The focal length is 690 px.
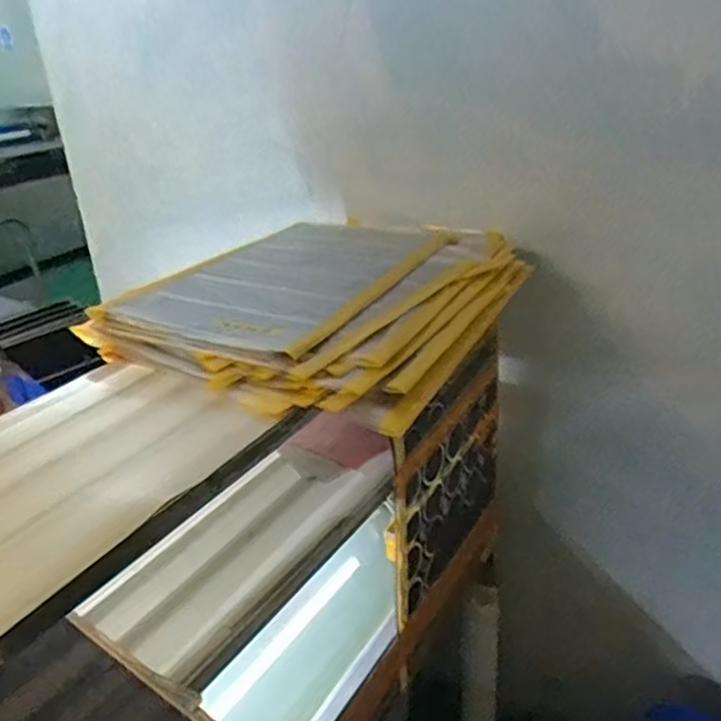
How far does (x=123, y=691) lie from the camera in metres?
0.672

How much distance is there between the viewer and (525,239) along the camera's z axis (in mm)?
1236

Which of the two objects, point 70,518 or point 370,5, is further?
point 370,5

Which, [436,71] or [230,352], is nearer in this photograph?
[230,352]

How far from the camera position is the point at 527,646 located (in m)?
1.567

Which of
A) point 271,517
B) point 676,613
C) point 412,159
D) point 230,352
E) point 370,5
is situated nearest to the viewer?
point 230,352

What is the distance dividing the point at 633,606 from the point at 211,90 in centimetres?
139.6

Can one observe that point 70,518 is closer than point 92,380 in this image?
Yes

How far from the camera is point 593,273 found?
119.9cm

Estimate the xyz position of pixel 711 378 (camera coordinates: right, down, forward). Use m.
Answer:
(0.615, 0.031, 1.214)

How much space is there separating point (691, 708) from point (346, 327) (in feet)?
3.983

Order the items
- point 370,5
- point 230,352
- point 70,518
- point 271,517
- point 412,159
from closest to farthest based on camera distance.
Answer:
point 70,518 → point 230,352 → point 271,517 → point 370,5 → point 412,159

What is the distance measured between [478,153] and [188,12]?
0.628m

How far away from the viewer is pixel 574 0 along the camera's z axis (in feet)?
3.123

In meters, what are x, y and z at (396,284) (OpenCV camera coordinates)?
(0.051, -0.108, 0.986)

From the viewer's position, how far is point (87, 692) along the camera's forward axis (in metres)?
0.673

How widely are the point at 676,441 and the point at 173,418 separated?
3.321 feet

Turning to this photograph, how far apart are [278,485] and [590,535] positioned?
88.1 centimetres

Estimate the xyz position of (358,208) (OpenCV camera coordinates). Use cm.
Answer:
(-0.3, -30.7, 140.1)

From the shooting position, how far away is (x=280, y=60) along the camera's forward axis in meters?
1.267

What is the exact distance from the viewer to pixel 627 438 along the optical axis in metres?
1.400

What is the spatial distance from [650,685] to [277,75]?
148.1cm

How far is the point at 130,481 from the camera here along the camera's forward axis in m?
0.656
